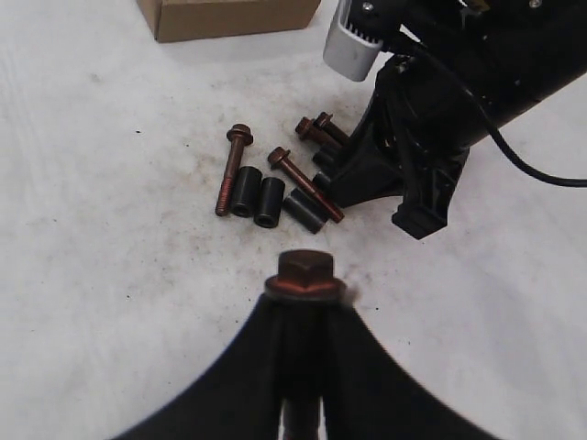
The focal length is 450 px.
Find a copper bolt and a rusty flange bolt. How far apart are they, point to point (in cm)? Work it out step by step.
Copper bolt: pixel (278, 159), depth ≈ 34.1 cm
Rusty flange bolt: pixel (304, 279), depth ≈ 10.5 cm
Gap across the image ≈ 5.1 cm
Depth gap = 34.1 - 10.5 = 23.6 cm
Total distance = sqrt(gap across the image^2 + depth gap^2) = sqrt(5.1^2 + 23.6^2) = 24.1 cm
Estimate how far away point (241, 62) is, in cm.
39.7
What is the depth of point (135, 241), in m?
0.287
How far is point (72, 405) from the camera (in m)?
0.235
